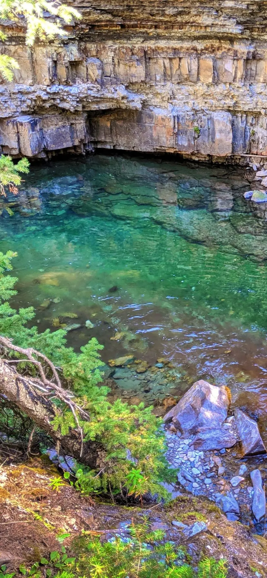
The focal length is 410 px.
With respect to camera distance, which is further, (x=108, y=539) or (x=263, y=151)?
(x=263, y=151)

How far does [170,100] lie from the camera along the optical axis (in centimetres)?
1542

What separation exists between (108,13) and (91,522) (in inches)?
583

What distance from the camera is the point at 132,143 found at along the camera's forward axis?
16500mm

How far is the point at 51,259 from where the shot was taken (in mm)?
10781

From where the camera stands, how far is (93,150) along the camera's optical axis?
1725cm

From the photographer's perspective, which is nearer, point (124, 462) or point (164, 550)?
point (164, 550)

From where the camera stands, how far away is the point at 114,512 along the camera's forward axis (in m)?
3.70

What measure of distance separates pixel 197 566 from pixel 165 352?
14.4 ft

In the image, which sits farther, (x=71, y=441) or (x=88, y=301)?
(x=88, y=301)

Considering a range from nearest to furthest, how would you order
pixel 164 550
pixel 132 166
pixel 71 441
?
pixel 164 550 → pixel 71 441 → pixel 132 166

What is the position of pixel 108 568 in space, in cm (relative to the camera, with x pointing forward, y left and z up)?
(283, 18, -195)

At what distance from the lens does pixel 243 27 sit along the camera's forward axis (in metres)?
12.9

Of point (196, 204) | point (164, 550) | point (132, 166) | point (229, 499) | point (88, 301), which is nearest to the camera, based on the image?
point (164, 550)

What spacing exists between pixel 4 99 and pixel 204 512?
570 inches

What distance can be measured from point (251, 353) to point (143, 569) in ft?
16.1

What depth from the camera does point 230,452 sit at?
538 cm

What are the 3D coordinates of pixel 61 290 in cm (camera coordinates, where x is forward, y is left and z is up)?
(946, 169, -3)

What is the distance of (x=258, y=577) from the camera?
3248 mm

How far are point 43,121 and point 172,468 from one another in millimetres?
13841

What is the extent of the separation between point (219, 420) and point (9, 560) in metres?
3.59

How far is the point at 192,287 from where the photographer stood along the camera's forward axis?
9.43 metres

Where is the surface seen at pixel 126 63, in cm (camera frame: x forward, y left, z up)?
(1489, 24, 829)
